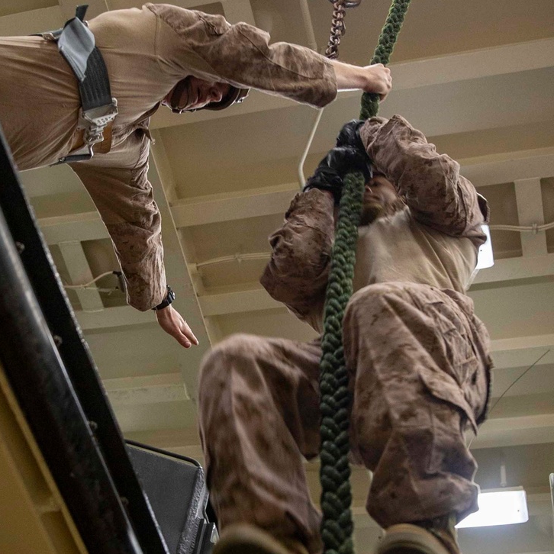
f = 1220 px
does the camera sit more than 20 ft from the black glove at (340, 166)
no
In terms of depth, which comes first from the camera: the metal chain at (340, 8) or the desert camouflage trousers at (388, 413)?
the desert camouflage trousers
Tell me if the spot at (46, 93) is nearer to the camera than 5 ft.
no
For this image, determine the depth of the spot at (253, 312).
16.8 ft
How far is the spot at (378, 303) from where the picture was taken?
7.9 ft
